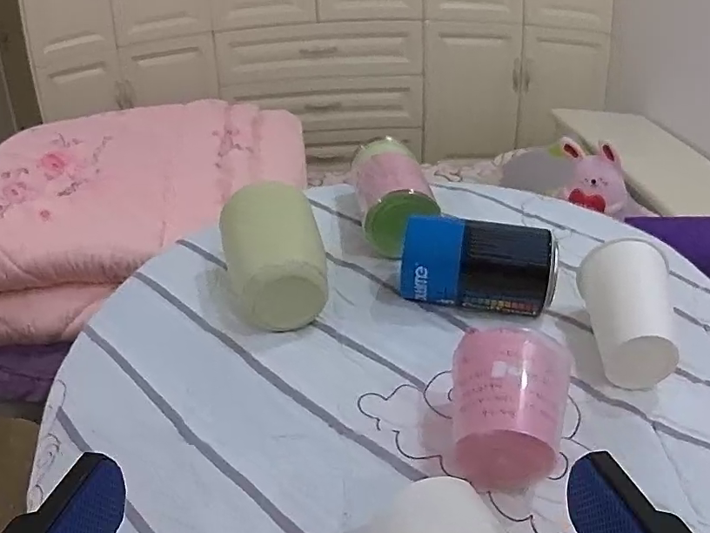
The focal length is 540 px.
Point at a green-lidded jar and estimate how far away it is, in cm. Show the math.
Location: (390, 183)
Endpoints: (362, 210), (426, 179)
Span in the image = √((426 − 362)² + (210 − 179)²) = 71 px
True span ≈ 6.0 cm
Depth = focal length × true span / span in the image = 540 × 6.0 / 71 = 45.6 cm
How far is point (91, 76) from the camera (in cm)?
185.1
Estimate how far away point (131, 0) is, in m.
1.691
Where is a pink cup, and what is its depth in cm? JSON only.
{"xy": [511, 375], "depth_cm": 25.6}
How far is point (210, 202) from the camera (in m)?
1.010
